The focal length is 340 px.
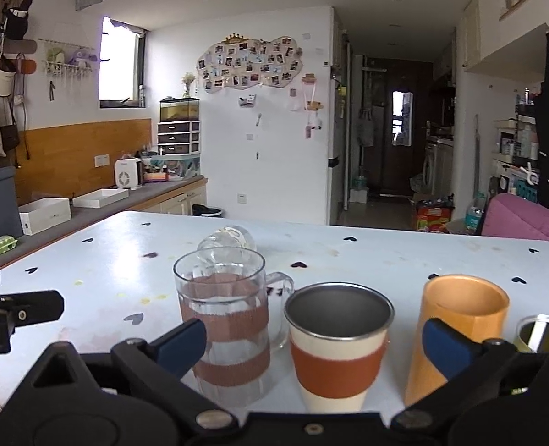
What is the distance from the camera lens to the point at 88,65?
2.099 metres

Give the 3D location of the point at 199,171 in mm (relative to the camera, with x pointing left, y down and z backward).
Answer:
(664, -450, -2942)

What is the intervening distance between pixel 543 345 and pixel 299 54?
265.1 cm

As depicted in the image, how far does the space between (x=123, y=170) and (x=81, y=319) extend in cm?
223.4

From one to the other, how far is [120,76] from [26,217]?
5.725 feet

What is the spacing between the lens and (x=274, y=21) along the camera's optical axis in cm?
243.4

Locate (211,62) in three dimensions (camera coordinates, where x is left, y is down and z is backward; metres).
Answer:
(0.571, -1.365, -2.658)

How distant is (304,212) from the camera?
2780mm

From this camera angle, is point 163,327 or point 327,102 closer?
point 163,327

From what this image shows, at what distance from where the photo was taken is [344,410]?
246mm

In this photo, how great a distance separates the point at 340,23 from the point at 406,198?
99.70 inches

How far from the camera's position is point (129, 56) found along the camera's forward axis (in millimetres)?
2667

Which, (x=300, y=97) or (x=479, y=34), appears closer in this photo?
(x=479, y=34)

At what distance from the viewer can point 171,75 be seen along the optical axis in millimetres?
2785

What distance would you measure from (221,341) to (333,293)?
99 millimetres

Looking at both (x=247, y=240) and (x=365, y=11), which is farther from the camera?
(x=365, y=11)

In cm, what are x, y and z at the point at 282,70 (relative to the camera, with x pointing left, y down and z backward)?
(-3.4, -120.9, -252.4)

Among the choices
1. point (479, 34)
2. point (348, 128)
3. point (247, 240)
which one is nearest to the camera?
point (247, 240)

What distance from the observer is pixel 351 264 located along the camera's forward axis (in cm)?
57.4

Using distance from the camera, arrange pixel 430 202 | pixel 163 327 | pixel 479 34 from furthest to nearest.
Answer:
1. pixel 430 202
2. pixel 479 34
3. pixel 163 327

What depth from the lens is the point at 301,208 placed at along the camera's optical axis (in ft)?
9.112

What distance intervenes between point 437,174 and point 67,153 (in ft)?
11.365

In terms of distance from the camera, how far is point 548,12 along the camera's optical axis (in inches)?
28.95
